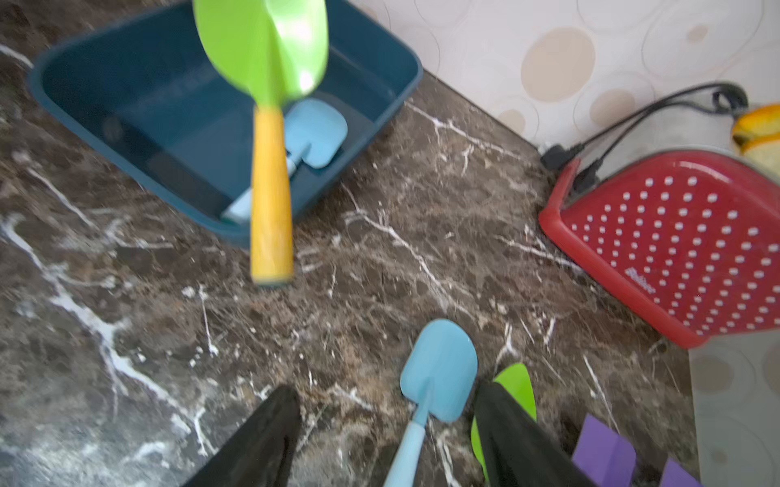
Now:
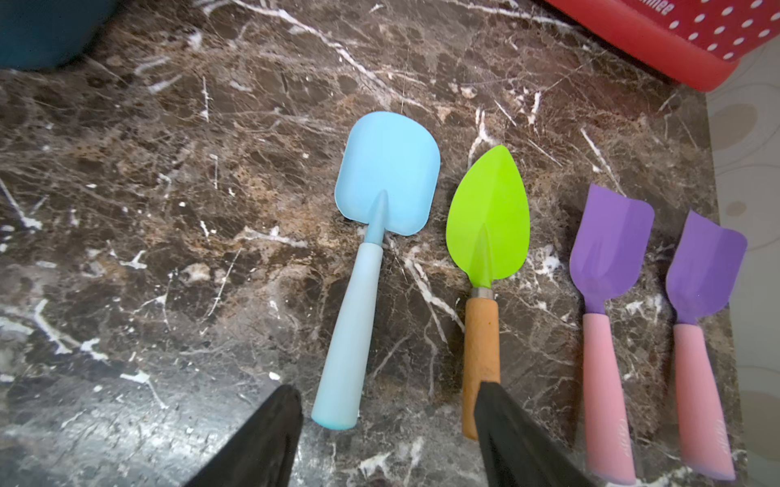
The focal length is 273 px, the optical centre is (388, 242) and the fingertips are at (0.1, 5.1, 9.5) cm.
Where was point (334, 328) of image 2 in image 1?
out of view
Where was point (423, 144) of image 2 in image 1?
[466, 351]
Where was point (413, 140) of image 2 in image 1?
[460, 347]
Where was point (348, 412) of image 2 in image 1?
out of view
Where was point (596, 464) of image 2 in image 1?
out of view
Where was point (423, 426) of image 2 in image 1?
out of view
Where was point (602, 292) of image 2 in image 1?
out of view
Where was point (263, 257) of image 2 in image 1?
[341, 411]
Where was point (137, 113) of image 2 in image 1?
[291, 284]
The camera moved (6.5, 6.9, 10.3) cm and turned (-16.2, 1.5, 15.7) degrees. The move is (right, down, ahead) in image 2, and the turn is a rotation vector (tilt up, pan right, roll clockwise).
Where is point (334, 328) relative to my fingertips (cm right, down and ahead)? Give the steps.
Same point in image 1: out of view, so can't triangulate
Depth by eye: about 16.9 cm
Right of the camera: about -3.3 cm
Down from the camera: about 5.0 cm
Offset = (right, down, depth) - fingertips = (-3.3, 5.0, 16.9) - (0.1, 5.1, 9.5) = (-3.4, -0.1, 7.4) cm
Would the fingertips close on that exact spot? no
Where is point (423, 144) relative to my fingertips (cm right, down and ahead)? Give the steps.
Same point in image 1: (466, 351)
Lens distortion: small, but non-square pixels can throw off triangulation
Depth by eye: about 21.0 cm
Right of the camera: about 2.6 cm
Down from the camera: about -7.0 cm
Offset = (right, down, depth) - fingertips = (2.6, -7.0, 21.0) - (0.1, 5.1, 9.5) = (2.5, -12.1, 11.5) cm
Would the fingertips close on that exact spot? no
